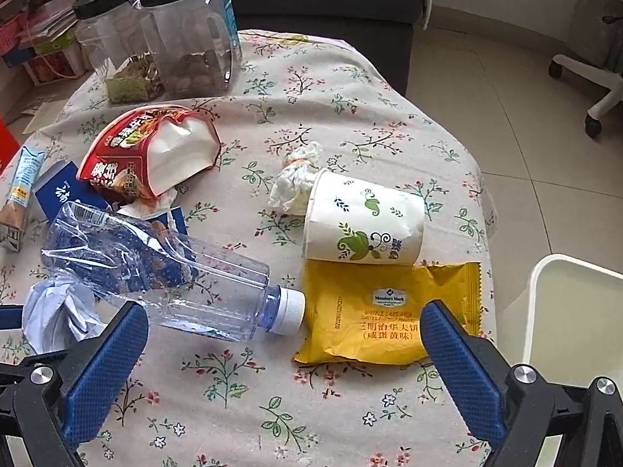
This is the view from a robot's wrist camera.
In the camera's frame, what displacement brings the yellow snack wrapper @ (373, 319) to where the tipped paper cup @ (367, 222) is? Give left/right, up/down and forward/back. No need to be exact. 6 mm to the left, 66 mm up, 1 mm back
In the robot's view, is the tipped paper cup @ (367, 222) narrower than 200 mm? yes
